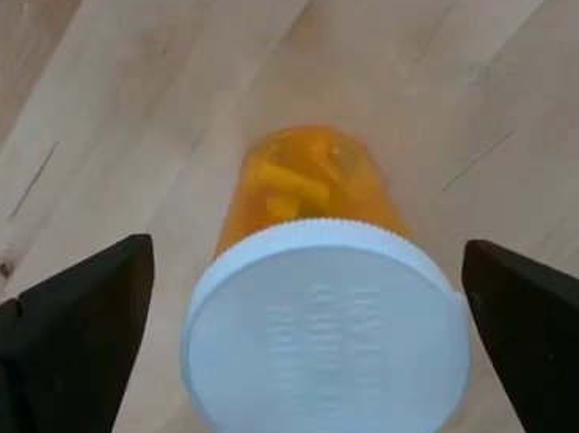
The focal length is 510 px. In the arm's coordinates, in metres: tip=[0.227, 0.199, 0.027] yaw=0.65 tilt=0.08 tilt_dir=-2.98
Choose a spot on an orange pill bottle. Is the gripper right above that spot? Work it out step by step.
Orange pill bottle: at (325, 345)
Going straight down, the gripper lands at: (316, 265)
Error right in the picture ≈ 0.001 m
Error up in the picture ≈ 0.006 m, after correcting for the viewing angle (in raw pixels, the point is below the landing spot)
Picture right, in the arm's axes = (cos(yaw), sin(yaw)) = (cos(0.65), sin(0.65)) = (0.796, 0.605)
Picture up, in the arm's axes = (-sin(yaw), cos(yaw)) = (-0.605, 0.796)
Move = error right × picture right + error up × picture up = 0.001 × (0.796, 0.605) + 0.006 × (-0.605, 0.796) = (-0.003, 0.005) m
Goal = tip + move = (0.227, 0.199) + (-0.003, 0.005) = (0.224, 0.204) m
Length of the move = √((-0.003)² + 0.005²) = 0.006 m
Lined up (within 0.02 m)? 0.006 < 0.02, so yes
